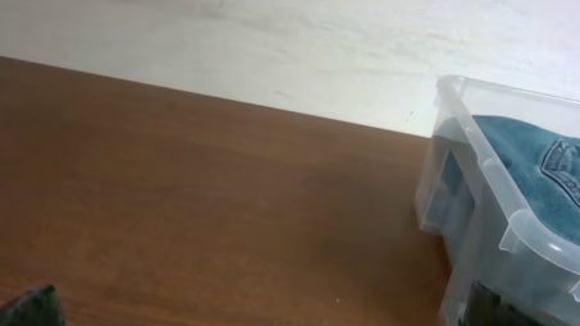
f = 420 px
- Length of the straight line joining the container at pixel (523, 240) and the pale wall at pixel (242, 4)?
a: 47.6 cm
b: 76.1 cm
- a
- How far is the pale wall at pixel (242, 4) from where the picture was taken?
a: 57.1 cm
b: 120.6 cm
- a
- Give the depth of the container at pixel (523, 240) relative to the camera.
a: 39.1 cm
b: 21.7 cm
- b
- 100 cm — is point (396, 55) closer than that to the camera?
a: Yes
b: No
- a
